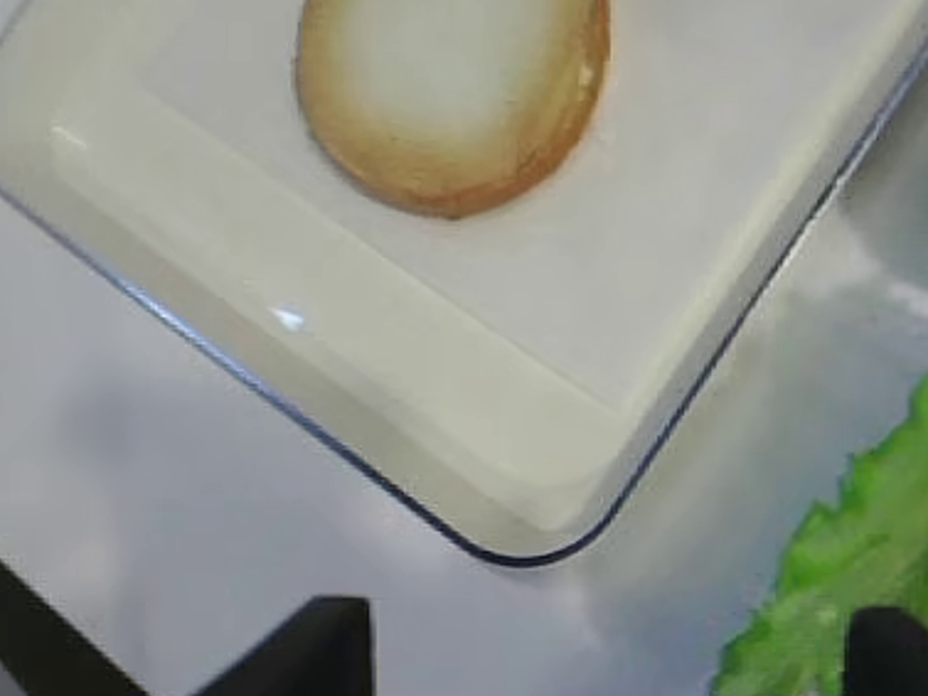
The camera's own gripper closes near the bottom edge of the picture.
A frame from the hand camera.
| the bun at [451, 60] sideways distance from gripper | 0.05 meters to the left. |
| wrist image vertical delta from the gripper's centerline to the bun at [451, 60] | 0.04 meters up. |
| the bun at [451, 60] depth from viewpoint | 0.34 meters. |
